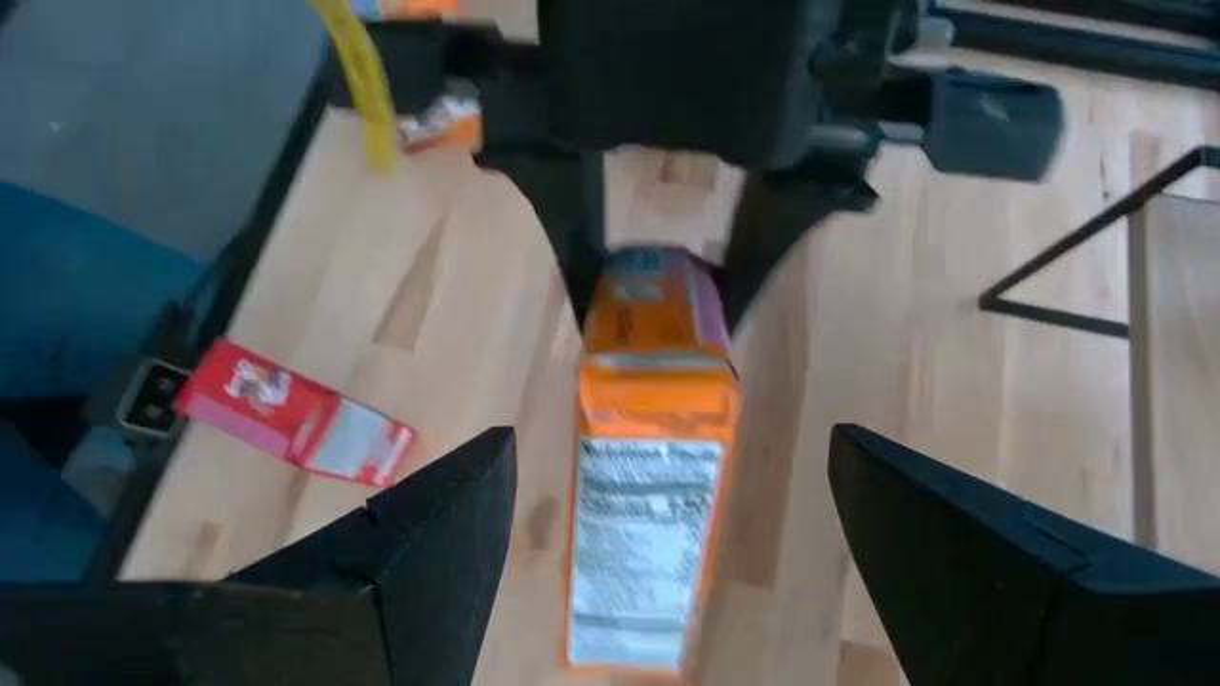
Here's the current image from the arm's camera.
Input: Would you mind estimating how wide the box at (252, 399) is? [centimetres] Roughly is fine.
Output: 4 centimetres or so.
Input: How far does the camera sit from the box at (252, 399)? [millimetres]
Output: That's 294 millimetres.
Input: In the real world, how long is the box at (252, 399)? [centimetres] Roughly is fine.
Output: Maybe 13 centimetres.
